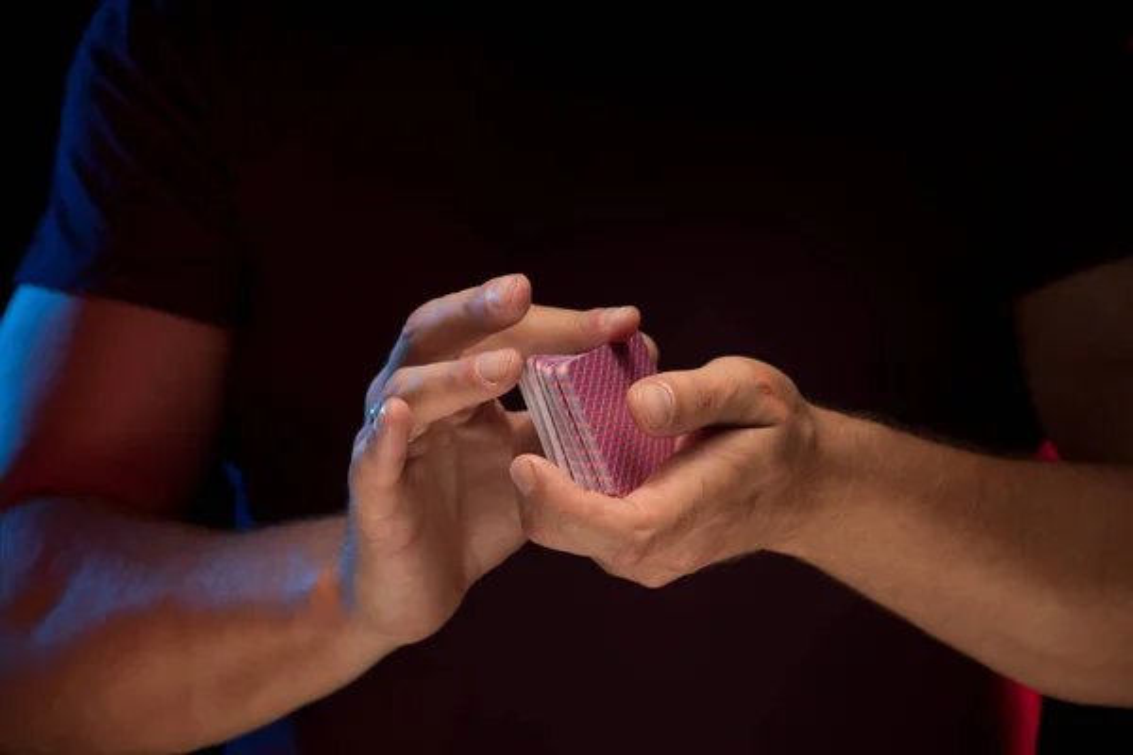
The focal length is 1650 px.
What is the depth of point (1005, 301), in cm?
107.9
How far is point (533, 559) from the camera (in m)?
1.073
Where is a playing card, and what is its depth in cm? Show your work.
Position in the image: (593, 416)
Endpoints: (565, 357), (631, 491)
Size in the image = sqrt((631 - 565)**2 + (491 - 357)**2) = 149 px
True size ~ 7.3 cm
Depth = focal length * true size / size in the image = 1650 * 7.3 / 149 = 80.8 cm
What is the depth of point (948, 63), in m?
1.076
